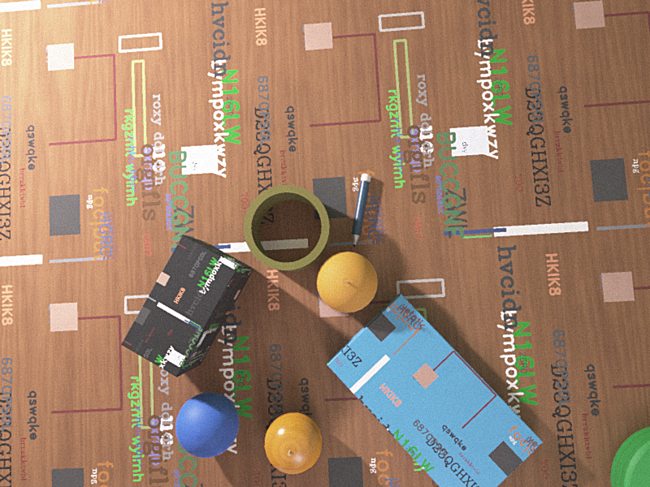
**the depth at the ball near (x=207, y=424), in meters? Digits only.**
0.511

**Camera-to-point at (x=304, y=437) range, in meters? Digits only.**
0.518

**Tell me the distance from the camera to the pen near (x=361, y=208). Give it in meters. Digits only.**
0.576

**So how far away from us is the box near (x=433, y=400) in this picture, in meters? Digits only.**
0.537

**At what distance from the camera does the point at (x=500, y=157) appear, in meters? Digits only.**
0.583

